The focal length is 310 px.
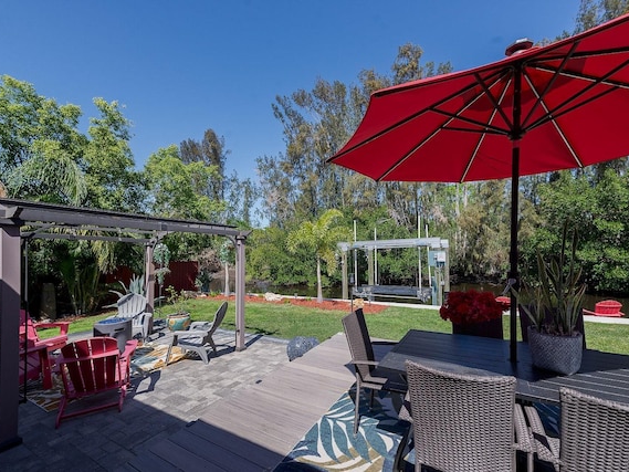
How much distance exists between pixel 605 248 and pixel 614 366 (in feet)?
48.9

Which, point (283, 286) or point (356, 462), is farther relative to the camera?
point (283, 286)

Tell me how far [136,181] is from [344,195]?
42.5 ft

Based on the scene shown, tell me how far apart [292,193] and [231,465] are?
947 inches

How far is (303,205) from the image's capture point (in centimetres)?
2480

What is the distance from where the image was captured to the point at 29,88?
1068 centimetres

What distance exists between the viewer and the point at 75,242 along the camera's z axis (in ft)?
30.2

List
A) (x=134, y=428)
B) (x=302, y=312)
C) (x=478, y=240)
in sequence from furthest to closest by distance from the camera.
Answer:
(x=478, y=240) → (x=302, y=312) → (x=134, y=428)

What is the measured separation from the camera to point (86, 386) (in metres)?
3.42

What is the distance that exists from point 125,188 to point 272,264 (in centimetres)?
863

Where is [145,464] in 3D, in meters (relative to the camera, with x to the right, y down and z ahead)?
(-1.21, 1.64, 2.27)

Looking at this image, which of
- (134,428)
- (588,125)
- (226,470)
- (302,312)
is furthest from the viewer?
(302,312)

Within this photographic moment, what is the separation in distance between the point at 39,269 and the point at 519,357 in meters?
11.7

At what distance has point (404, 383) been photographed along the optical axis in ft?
7.57

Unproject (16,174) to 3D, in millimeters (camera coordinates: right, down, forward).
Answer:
(-8495, -1766, 9065)

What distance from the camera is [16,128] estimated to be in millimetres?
10303

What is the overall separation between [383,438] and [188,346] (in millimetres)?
3548

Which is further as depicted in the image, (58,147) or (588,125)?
(58,147)

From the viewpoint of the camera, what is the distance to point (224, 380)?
169 inches

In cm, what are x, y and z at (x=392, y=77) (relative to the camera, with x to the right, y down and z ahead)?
(493, -991, 1954)

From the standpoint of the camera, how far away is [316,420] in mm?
2729

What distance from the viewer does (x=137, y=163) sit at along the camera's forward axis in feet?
40.7

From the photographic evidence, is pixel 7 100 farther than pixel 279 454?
Yes
